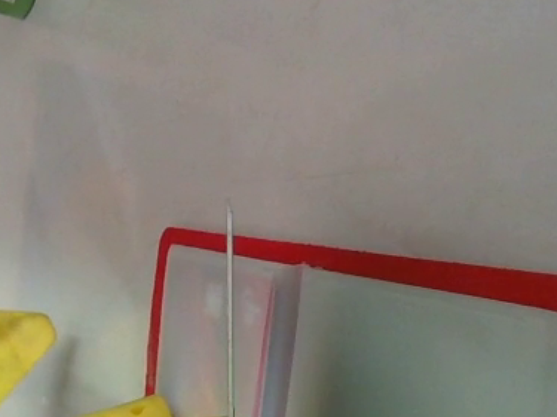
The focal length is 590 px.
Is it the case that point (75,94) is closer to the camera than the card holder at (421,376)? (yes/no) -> No.
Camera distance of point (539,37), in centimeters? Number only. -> 12.7
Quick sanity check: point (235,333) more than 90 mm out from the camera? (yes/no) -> Yes.
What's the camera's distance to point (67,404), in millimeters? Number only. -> 266
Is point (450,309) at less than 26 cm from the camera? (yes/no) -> Yes.
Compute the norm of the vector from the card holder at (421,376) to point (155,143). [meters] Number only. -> 0.149
